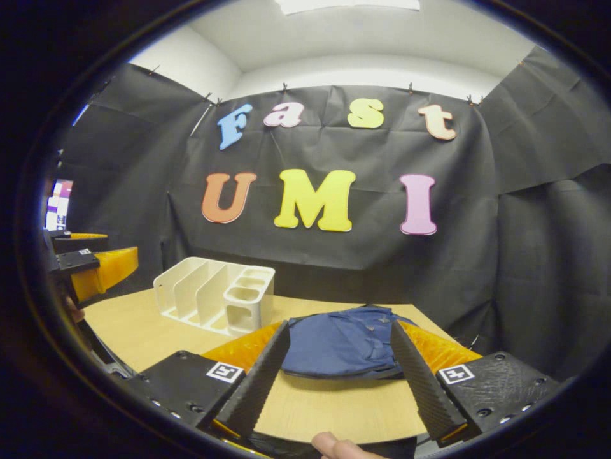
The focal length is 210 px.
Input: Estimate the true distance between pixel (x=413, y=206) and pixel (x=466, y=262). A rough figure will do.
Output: 377 mm
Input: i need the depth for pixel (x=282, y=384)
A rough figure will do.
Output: 311 mm
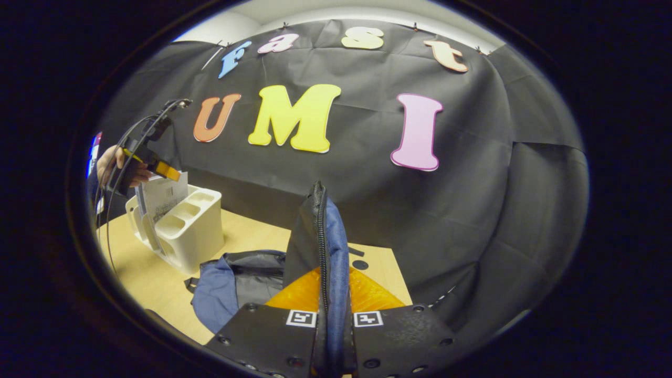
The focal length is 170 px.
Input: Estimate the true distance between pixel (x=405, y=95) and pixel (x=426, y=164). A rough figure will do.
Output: 288 mm
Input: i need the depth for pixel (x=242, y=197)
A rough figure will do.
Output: 686 mm
